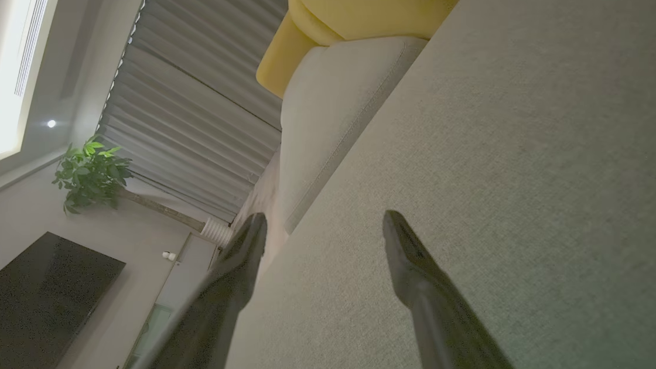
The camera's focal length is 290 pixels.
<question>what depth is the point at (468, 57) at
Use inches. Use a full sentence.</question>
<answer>Along the camera's viewing axis, the point at (468, 57) is 11.4 in out.</answer>
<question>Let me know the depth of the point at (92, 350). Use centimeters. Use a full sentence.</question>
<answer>In this image, the depth of the point at (92, 350) is roughly 202.4 cm.</answer>
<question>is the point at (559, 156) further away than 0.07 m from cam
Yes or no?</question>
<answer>yes</answer>
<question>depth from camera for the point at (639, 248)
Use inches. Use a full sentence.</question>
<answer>In this image, the depth of the point at (639, 248) is roughly 4.6 in.</answer>
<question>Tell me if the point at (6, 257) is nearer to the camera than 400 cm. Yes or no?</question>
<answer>yes</answer>
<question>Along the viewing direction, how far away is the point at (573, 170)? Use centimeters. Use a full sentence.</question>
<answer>Looking through the camera, the point at (573, 170) is about 15.5 cm away.</answer>
